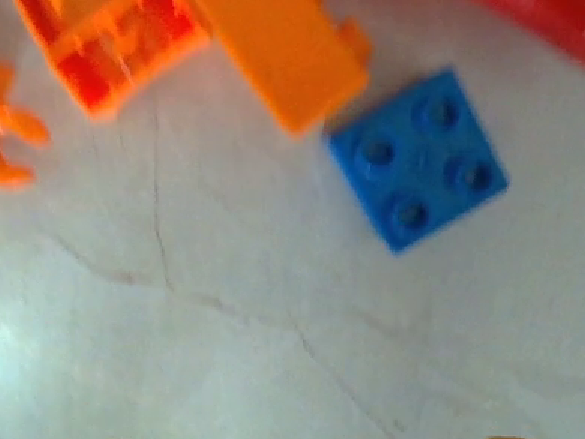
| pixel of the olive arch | no olive arch visible |
| flat blue lego (x, y) | (417, 161) |
